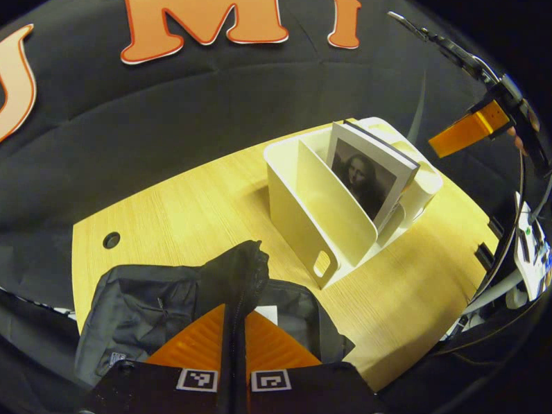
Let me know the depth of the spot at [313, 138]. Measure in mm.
around 428 mm
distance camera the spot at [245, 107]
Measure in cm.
around 52.9 cm
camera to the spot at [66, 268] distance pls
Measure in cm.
around 51.5 cm
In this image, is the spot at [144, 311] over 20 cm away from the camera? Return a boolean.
true
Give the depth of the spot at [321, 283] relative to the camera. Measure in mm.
around 392 mm
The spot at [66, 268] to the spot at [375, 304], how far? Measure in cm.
around 98.7 cm
